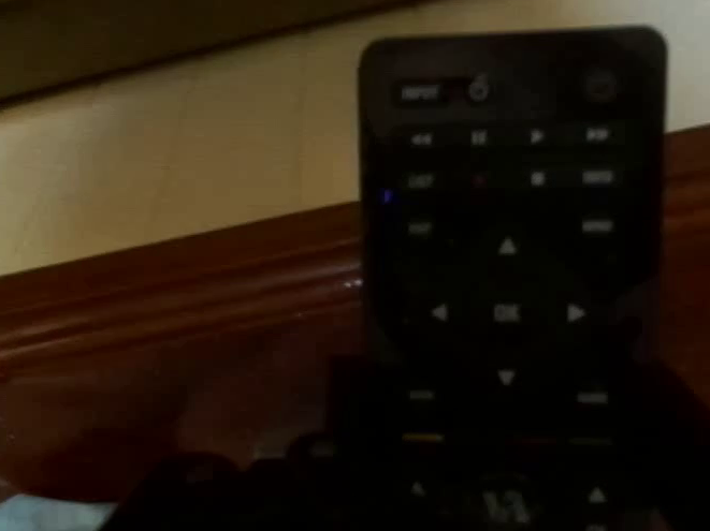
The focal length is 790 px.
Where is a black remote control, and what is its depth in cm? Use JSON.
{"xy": [524, 362], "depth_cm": 15.6}
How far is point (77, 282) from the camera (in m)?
0.259
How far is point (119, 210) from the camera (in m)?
0.452
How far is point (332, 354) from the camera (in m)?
0.262
